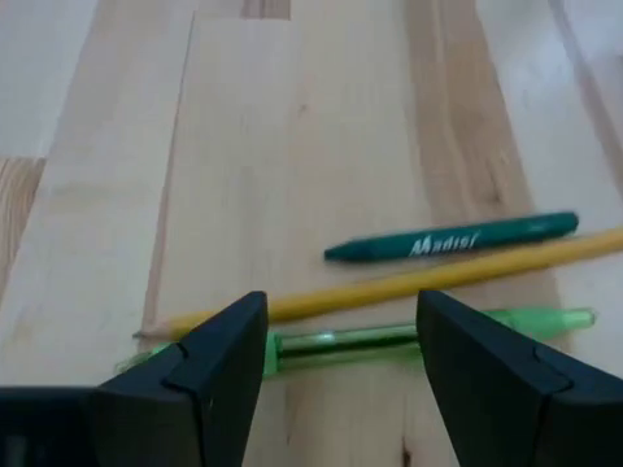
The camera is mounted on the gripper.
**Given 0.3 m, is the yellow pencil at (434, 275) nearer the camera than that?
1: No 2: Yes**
2: Yes

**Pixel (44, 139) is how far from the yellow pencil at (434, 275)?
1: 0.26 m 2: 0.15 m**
2: 0.15 m

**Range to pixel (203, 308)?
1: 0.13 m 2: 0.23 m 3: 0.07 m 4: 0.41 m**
1: 0.13 m

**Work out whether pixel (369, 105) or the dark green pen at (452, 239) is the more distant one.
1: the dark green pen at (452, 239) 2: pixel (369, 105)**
2: pixel (369, 105)

